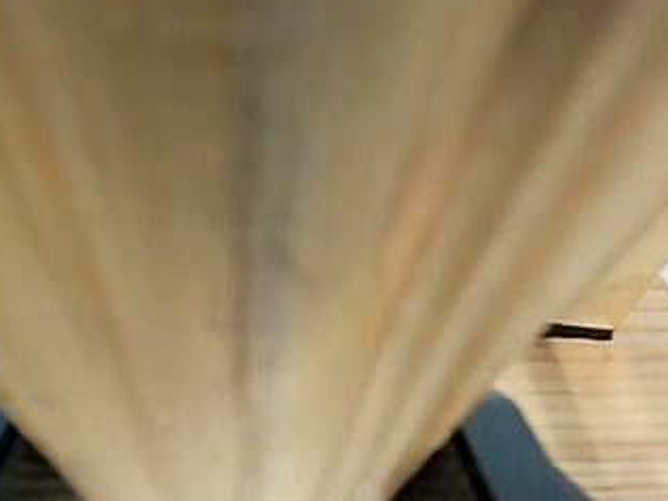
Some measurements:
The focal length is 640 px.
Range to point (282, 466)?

Approximately 68mm

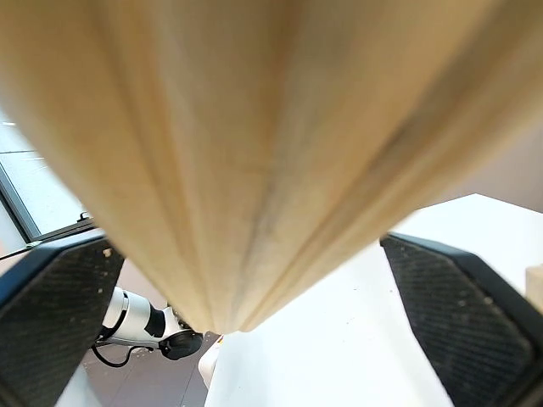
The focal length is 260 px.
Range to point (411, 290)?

Approximately 81mm

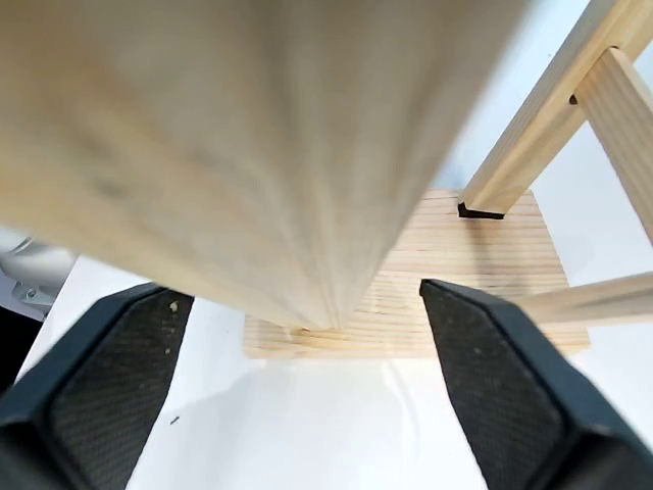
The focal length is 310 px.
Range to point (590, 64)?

Approximately 150mm

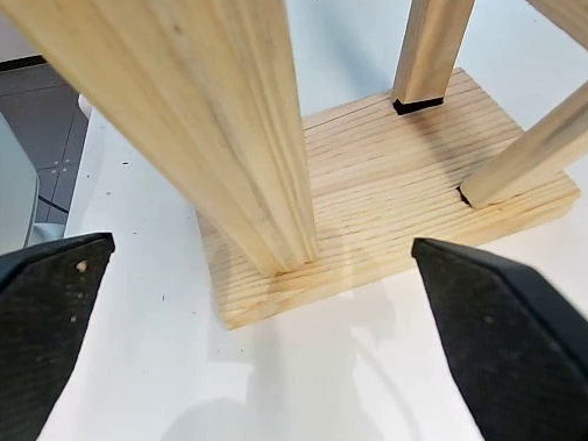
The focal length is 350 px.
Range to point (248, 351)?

Approximately 217mm

